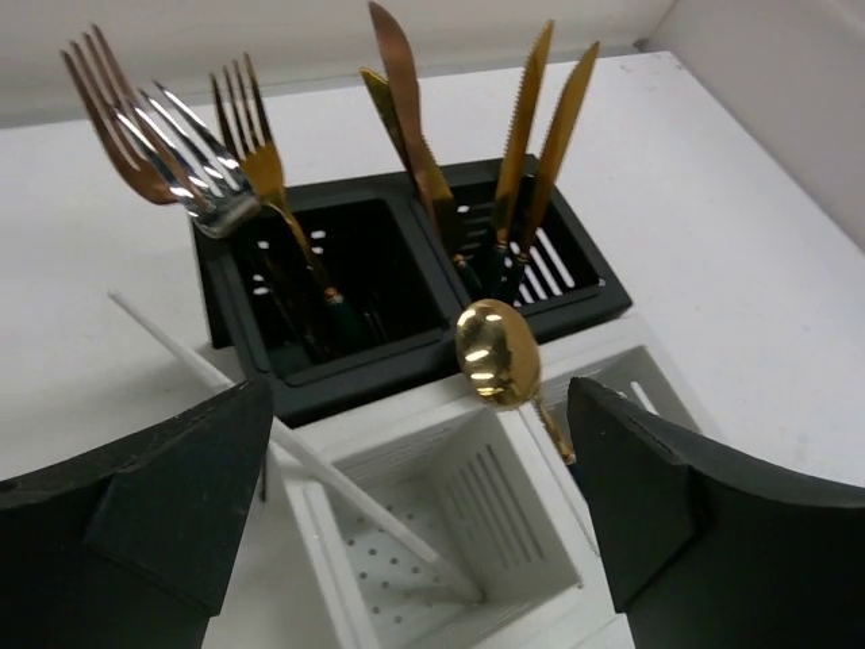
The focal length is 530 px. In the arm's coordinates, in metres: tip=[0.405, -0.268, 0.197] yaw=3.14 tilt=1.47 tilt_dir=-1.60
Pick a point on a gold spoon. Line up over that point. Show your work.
Gold spoon: at (496, 345)
Spot straight below the gripper: (376, 459)
Offset right in the picture ≈ 0.042 m
Offset up in the picture ≈ 0.042 m
Picture right, in the arm's axes = (cos(yaw), sin(yaw)) = (cos(3.14), sin(3.14)) = (-1.000, 0.002)
Picture up, in the arm's axes = (-sin(yaw), cos(yaw)) = (-0.002, -1.000)
Move = offset right × picture right + offset up × picture up = 0.042 × (-1.000, 0.002) + 0.042 × (-0.002, -1.000) = (-0.042, -0.042) m
Target = tip + move = (0.405, -0.268) + (-0.042, -0.042) = (0.363, -0.310) m
Distance to move = √((-0.042)² + (-0.042)²) = 0.059 m
Lined up before the move (within 0.02 m)? 0.059 ≥ 0.02, so no
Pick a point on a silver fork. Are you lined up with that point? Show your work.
Silver fork: at (218, 196)
Spot straight below the gripper: (376, 459)
Offset right in the picture ≈ -0.072 m
Offset up in the picture ≈ 0.085 m
Picture right, in the arm's axes = (cos(yaw), sin(yaw)) = (cos(3.14), sin(3.14)) = (-1.000, 0.002)
Picture up, in the arm's axes = (-sin(yaw), cos(yaw)) = (-0.002, -1.000)
Move = offset right × picture right + offset up × picture up = -0.072 × (-1.000, 0.002) + 0.085 × (-0.002, -1.000) = (0.072, -0.085) m
Target = tip + move = (0.405, -0.268) + (0.072, -0.085) = (0.477, -0.353) m
Distance to move = √(0.072² + (-0.085)²) = 0.111 m
Lined up (within 0.02 m)? 0.111 ≥ 0.02, so no
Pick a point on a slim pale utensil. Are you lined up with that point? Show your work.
Slim pale utensil: at (464, 588)
Spot straight below the gripper: (376, 459)
Offset right in the picture ≈ 0.066 m
Offset up in the picture ≈ -0.031 m
Picture right, in the arm's axes = (cos(yaw), sin(yaw)) = (cos(3.14), sin(3.14)) = (-1.000, 0.002)
Picture up, in the arm's axes = (-sin(yaw), cos(yaw)) = (-0.002, -1.000)
Move = offset right × picture right + offset up × picture up = 0.066 × (-1.000, 0.002) + (-0.031) × (-0.002, -1.000) = (-0.066, 0.031) m
Target = tip + move = (0.405, -0.268) + (-0.066, 0.031) = (0.339, -0.237) m
Distance to move = √((-0.066)² + 0.031²) = 0.073 m
Lined up (within 0.02 m)? 0.073 ≥ 0.02, so no
